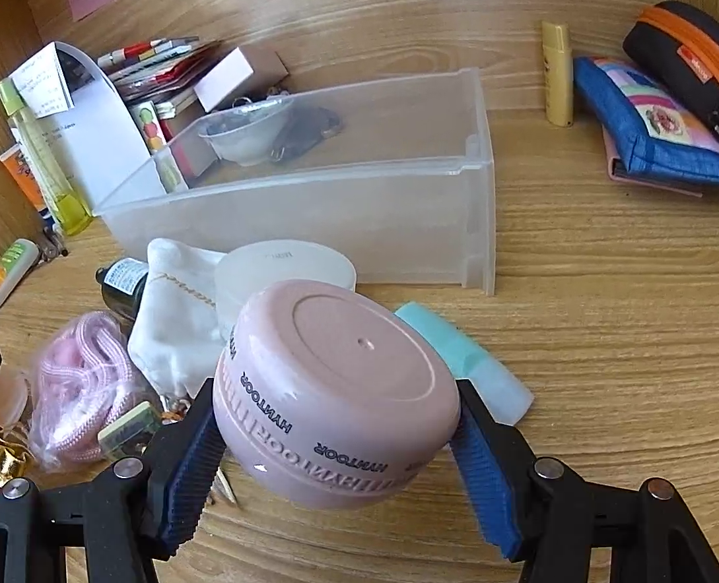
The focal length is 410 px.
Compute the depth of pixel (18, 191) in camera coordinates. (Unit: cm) 38.8cm.
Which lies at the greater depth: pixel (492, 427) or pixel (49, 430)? Pixel (49, 430).
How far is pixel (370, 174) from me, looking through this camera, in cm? 18.0cm.
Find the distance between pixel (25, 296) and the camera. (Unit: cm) 33.0cm.
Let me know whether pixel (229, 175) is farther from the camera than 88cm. No.
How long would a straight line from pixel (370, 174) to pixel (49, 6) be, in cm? 57.3cm.
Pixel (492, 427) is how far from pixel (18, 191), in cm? 58.8cm.
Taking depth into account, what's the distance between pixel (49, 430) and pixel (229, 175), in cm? 29.6cm.
